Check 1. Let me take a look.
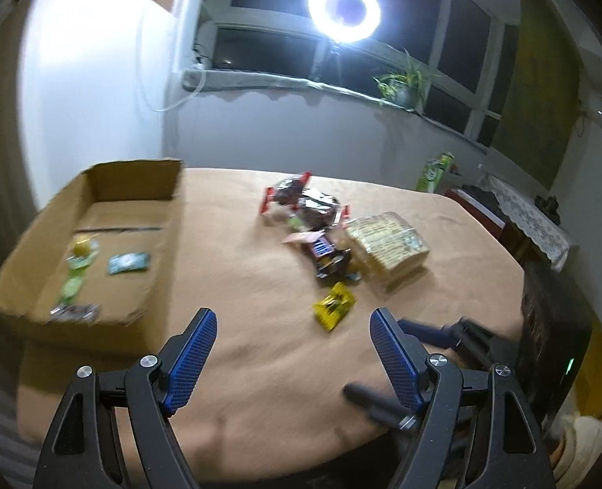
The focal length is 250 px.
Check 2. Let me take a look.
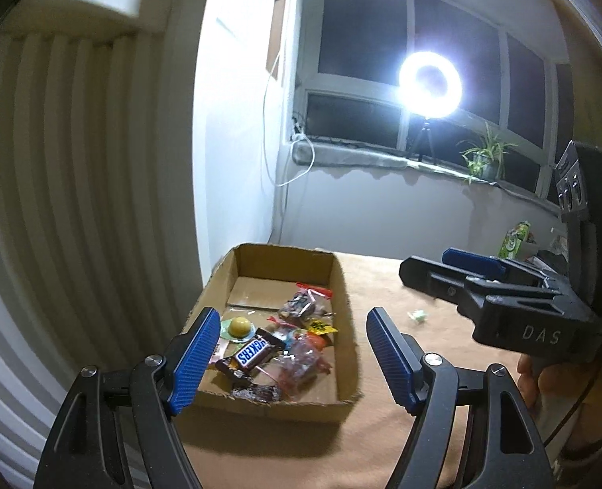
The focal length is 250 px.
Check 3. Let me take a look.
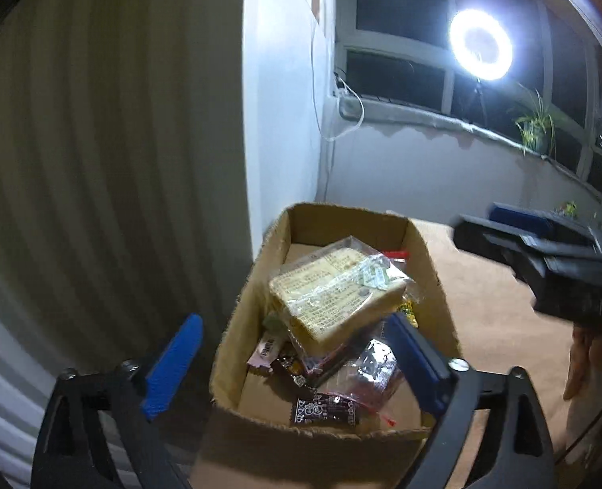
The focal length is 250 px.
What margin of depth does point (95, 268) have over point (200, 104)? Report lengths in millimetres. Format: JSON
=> {"value_mm": 33}
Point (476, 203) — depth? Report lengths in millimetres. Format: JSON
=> {"value_mm": 752}
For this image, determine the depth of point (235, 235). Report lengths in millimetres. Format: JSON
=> {"value_mm": 195}
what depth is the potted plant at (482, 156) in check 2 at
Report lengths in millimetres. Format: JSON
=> {"value_mm": 755}
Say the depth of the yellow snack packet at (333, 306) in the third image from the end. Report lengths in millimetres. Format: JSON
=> {"value_mm": 230}
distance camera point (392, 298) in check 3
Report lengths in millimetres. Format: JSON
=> {"value_mm": 198}
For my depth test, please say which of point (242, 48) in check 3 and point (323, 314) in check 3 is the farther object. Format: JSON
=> {"value": "point (323, 314) in check 3"}
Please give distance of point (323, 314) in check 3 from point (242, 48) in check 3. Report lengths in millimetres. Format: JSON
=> {"value_mm": 189}
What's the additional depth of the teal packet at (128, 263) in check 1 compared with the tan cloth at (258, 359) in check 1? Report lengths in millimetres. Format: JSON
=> {"value_mm": 33}
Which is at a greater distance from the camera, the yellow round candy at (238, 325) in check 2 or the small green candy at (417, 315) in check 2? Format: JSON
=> {"value": "small green candy"}
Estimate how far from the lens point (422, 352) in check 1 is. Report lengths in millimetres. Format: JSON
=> {"value_mm": 78}
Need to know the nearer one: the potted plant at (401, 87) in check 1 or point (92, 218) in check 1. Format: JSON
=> {"value": "point (92, 218) in check 1"}
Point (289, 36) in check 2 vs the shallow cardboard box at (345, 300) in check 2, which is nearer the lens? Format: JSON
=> {"value": "shallow cardboard box at (345, 300) in check 2"}
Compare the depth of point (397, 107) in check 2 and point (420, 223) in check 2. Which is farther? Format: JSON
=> {"value": "point (397, 107) in check 2"}
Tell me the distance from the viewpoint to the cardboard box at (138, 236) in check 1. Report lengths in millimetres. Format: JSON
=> {"value_mm": 251}
